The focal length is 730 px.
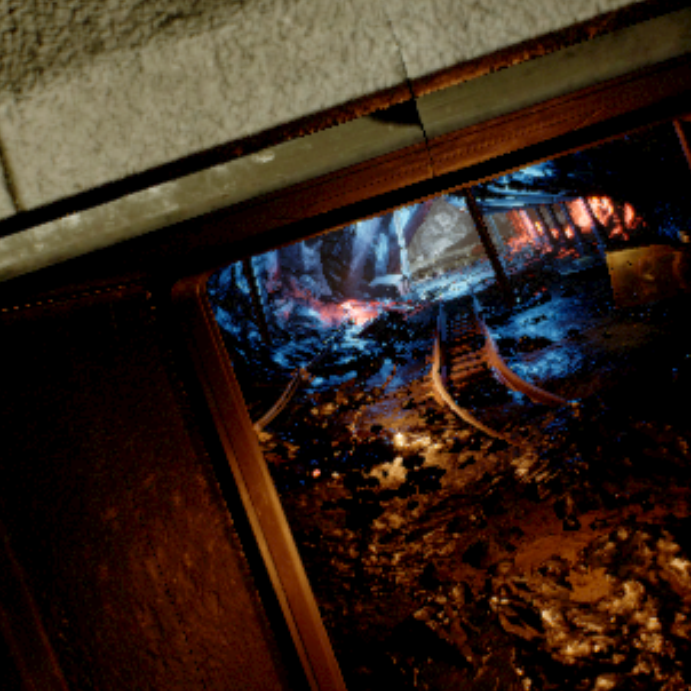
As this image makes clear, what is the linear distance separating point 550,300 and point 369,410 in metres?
6.11

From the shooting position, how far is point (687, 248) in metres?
10.4

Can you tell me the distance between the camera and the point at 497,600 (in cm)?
414

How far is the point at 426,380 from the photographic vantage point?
1087 centimetres

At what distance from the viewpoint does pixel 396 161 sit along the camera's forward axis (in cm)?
97

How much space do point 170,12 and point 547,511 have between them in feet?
16.2

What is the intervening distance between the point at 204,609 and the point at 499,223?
141 feet

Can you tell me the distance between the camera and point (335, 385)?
1238 cm

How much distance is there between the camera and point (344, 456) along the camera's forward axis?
845 cm

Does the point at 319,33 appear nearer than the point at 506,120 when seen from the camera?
Yes

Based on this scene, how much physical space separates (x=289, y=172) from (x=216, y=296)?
15.8 meters

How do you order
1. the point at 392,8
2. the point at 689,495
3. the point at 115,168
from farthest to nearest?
the point at 689,495
the point at 115,168
the point at 392,8

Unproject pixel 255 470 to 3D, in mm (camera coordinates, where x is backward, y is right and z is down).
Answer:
(-2712, -314, 445)

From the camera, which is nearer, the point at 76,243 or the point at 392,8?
the point at 392,8

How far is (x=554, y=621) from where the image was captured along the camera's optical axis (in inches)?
148

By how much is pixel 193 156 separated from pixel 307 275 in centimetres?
2287

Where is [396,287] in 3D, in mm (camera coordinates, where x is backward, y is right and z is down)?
(-25817, 1919, -2119)

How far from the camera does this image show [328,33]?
729 mm

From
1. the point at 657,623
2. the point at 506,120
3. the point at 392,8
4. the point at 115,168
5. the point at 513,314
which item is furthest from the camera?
the point at 513,314

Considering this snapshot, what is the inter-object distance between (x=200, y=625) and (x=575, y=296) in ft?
42.3

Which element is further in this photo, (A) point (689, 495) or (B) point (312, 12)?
(A) point (689, 495)

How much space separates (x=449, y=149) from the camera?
3.41ft

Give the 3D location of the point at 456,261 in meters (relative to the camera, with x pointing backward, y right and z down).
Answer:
(-37.70, 5.92, -4.43)
